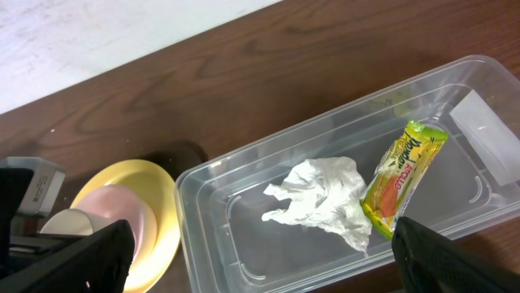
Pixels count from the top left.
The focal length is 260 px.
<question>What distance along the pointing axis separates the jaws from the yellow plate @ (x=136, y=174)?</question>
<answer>about 10.1 inches</answer>
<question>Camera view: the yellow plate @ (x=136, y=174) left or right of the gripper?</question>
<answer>left</answer>
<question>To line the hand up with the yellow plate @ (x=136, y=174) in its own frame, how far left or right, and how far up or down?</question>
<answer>7.0 inches left, 4.9 inches down</answer>
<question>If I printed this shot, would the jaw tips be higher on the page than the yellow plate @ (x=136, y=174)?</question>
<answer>no</answer>
